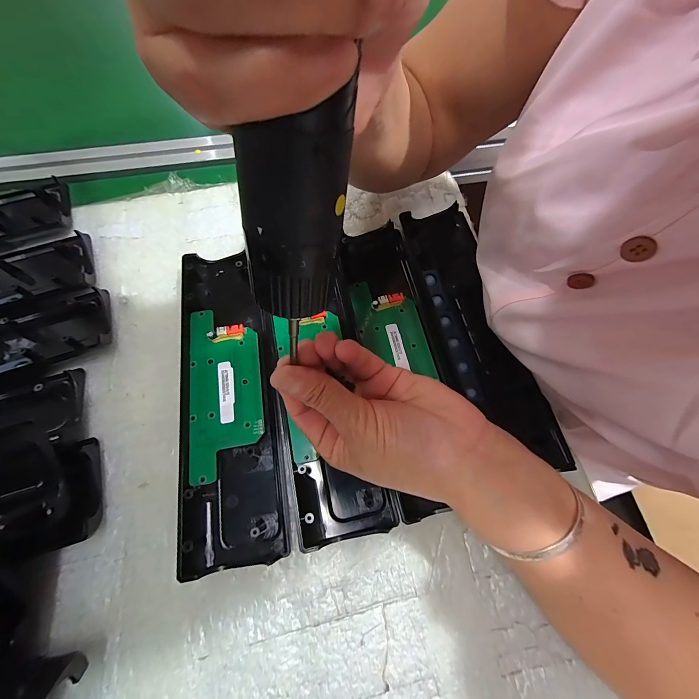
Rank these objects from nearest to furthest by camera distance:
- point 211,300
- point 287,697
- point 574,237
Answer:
point 574,237 < point 287,697 < point 211,300

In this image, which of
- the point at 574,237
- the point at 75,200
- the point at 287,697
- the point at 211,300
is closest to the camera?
the point at 574,237

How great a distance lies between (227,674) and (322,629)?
62 millimetres

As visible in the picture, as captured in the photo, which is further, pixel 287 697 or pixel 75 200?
pixel 75 200

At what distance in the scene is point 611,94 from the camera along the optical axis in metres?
0.14

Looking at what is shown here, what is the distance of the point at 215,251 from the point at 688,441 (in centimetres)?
35.4

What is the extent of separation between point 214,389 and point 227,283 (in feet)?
0.34

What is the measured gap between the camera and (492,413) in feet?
0.82

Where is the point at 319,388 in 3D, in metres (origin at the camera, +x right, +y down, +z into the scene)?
(-0.015, 0.019, 0.162)

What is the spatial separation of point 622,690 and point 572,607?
0.176 feet

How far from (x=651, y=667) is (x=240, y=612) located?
8.85 inches

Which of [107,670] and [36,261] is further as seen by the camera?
[36,261]

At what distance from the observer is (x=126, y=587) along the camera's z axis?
0.700 ft

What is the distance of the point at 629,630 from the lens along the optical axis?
15.7 cm

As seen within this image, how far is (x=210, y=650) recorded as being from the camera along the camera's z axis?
0.665 feet

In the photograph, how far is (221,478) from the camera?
0.23m

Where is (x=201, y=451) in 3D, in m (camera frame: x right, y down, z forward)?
(-0.107, 0.074, 0.234)

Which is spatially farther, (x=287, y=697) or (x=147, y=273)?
(x=147, y=273)

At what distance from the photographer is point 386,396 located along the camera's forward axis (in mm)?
191

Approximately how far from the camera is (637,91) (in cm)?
13.4

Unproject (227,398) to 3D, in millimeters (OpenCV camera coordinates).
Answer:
(-95, 38, 251)

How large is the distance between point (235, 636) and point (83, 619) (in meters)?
0.10

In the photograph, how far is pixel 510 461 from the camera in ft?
0.54
